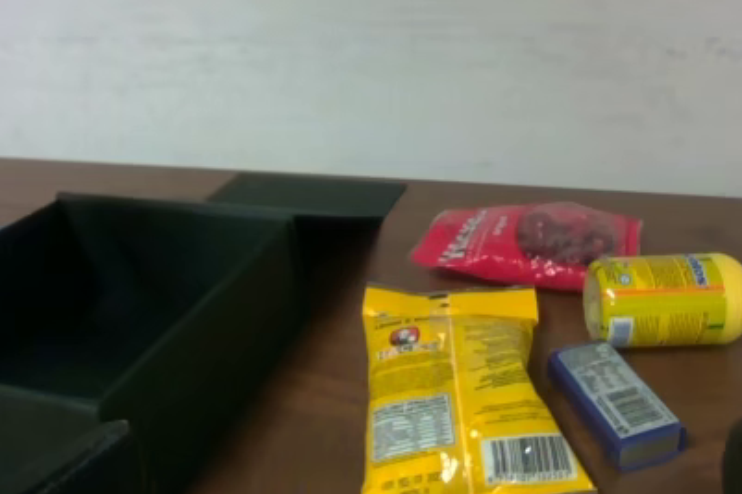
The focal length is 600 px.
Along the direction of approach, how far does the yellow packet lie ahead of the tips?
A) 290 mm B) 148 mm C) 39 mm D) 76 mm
B
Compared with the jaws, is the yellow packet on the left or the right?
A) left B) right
B
